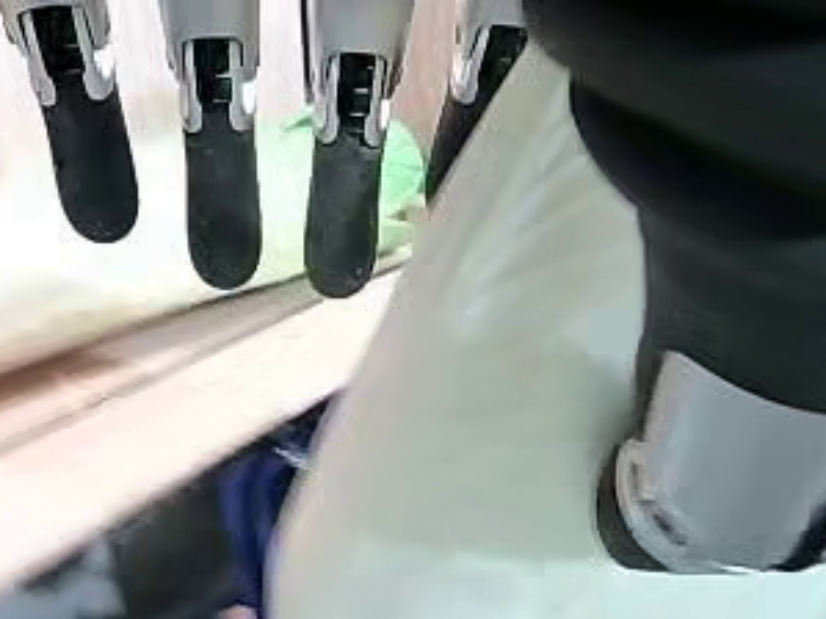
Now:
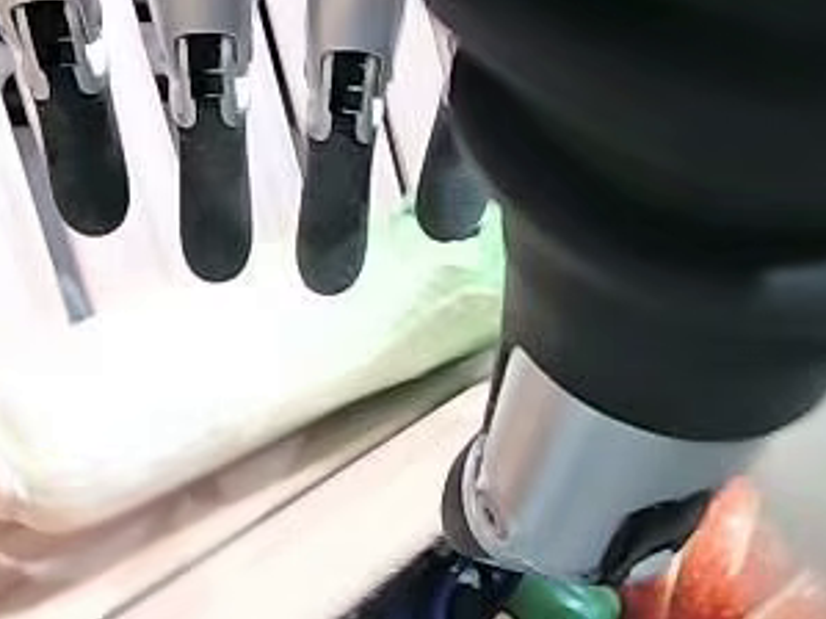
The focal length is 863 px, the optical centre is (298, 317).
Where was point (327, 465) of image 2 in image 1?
[192, 356]
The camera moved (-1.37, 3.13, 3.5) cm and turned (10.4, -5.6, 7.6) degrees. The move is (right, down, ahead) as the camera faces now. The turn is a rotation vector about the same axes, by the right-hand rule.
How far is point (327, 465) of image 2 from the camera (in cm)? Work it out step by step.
Match in image 1: (192, 356)
Lens distortion: small
With the camera's turn undone = (192, 356) rotated by (-10.4, 5.6, -7.6) degrees = (292, 523)
Parallax in y = 523 - 465 = 58 px
Pixels from centre = 523 - 317 = 206 px
Depth = (focal length * move down - pixels from centre * move ahead) / parallax = (863 * 3.13 - 206 * 3.5) / 58 = (2701.19 - 721) / 58 = 1980.19 / 58 = 34.1 cm
